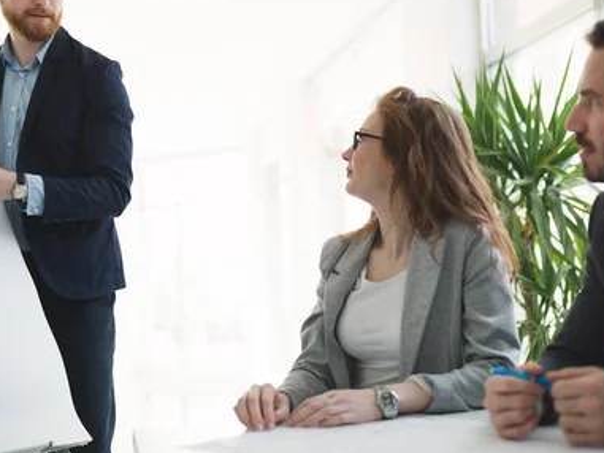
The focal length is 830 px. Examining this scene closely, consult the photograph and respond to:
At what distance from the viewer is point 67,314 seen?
206cm

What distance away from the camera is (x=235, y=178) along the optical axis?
514 inches

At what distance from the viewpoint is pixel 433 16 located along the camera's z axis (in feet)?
17.7

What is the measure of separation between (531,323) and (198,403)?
604cm

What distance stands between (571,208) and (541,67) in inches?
73.8

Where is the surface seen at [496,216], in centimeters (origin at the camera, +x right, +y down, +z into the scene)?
(44, -2, 185)

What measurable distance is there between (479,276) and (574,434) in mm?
723

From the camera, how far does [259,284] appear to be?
11.7 meters

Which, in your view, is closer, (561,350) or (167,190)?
(561,350)

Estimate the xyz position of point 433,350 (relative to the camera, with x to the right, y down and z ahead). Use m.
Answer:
(0.26, 0.25, 1.66)

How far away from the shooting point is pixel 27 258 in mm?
2094

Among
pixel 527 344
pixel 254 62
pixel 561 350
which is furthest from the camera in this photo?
pixel 254 62

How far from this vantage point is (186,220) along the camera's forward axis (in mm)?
13254

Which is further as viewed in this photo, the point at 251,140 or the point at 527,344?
the point at 251,140

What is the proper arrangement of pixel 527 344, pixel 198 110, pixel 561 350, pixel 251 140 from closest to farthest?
1. pixel 561 350
2. pixel 527 344
3. pixel 198 110
4. pixel 251 140

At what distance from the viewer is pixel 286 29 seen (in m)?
7.07

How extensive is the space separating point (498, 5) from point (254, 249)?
7352 millimetres

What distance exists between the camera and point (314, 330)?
1801 millimetres

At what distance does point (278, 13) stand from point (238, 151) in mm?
6239

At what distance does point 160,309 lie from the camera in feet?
44.7

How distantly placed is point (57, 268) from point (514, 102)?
1.92 m

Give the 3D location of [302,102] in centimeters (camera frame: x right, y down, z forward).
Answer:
(0, -135, 898)

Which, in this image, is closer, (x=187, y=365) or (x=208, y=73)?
(x=208, y=73)
